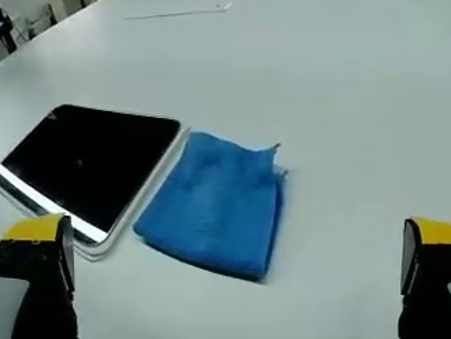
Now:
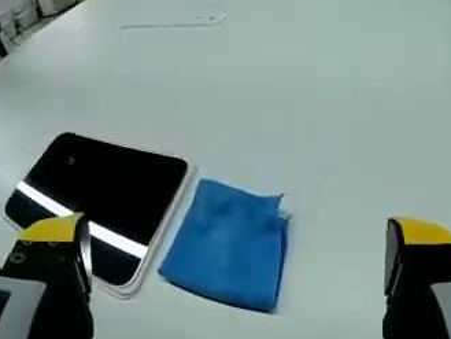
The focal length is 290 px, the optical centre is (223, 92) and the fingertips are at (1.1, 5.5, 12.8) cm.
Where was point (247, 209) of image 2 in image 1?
[238, 162]
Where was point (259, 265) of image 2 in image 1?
[249, 225]
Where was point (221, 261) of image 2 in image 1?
[205, 219]
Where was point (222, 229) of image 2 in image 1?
[209, 184]
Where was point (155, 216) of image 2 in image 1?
[140, 175]
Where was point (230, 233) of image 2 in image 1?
[218, 188]
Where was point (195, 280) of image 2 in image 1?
[174, 241]
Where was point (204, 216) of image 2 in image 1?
[191, 170]
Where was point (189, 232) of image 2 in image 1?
[173, 188]
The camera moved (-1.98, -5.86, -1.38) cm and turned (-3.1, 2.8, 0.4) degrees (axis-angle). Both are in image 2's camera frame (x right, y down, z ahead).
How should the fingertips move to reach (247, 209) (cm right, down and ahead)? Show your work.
Match in image 1: (238, 162)
Lens distortion: too large to triangulate
Estimated depth ≈ 23.7 cm
Right of the camera ≈ 2.1 cm
Down from the camera ≈ 10.1 cm
Offset = (right, down, depth) − fingertips = (2.1, 10.1, 23.7) − (1.1, 5.5, 12.8) = (1.0, 4.6, 10.9) cm
Between the fingers? no
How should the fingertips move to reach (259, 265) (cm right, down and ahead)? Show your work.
Match in image 1: (249, 225)
Lens distortion: too large to triangulate
Estimated depth ≈ 19.7 cm
Right of the camera ≈ 2.9 cm
Down from the camera ≈ 13.6 cm
Offset = (right, down, depth) − fingertips = (2.9, 13.6, 19.7) − (1.1, 5.5, 12.8) = (1.8, 8.1, 6.9) cm
Between the fingers? no
